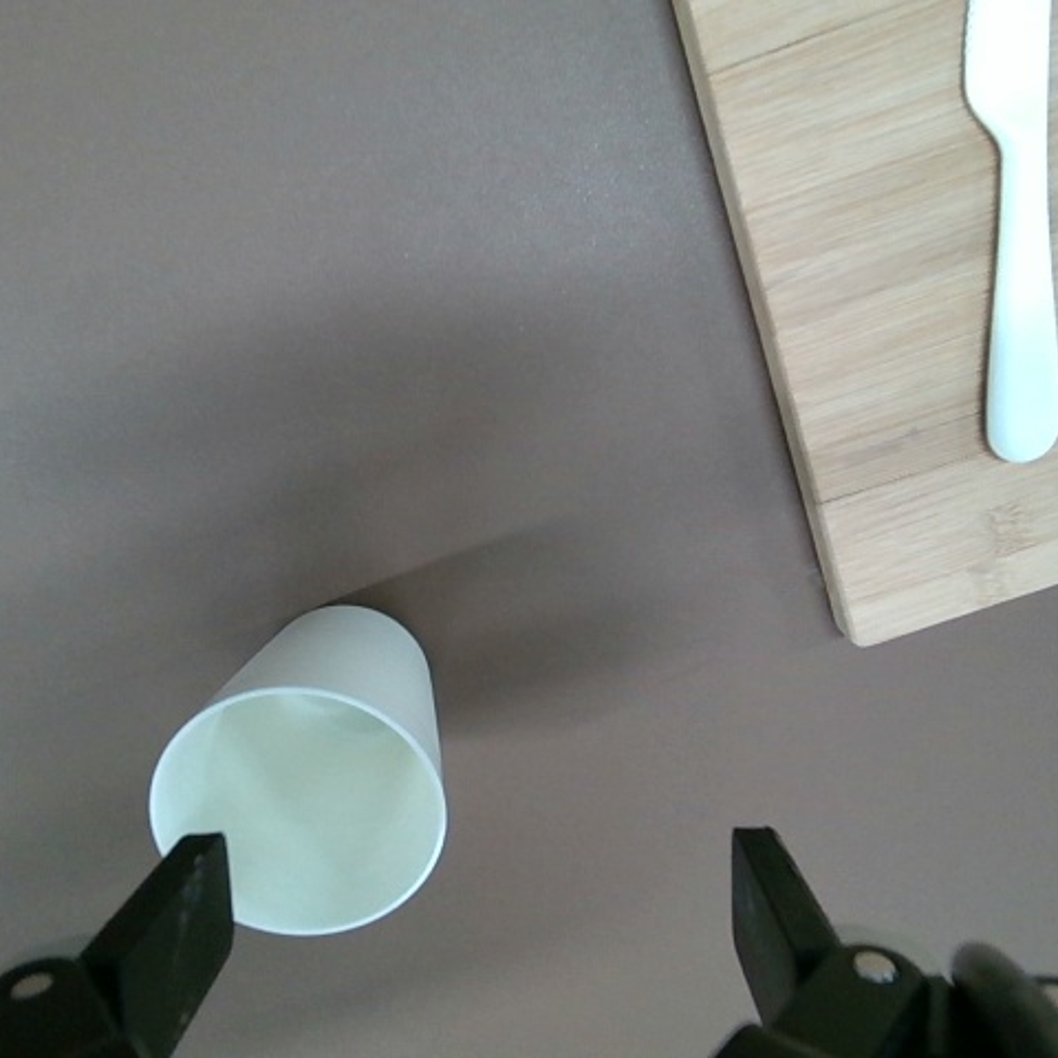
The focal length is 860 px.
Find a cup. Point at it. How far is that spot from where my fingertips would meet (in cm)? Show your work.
Where the fingertips would meet: at (479, 843), depth ~ 16.4 cm
Cup: at (314, 761), depth ~ 28.8 cm
Ahead = object depth - fingertip depth = 28.8 - 16.4 = 12.4 cm
Right of the fingertips ~ -6.4 cm
Down from the fingertips ~ 1.8 cm
Straight-line distance = sqrt(ahead**2 + right**2 + down**2) = sqrt(12.4**2 + (-6.4)**2 + 1.8**2) = 14.1 cm
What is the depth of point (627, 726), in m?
0.31
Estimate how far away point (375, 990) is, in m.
0.34
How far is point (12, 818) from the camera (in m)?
0.31
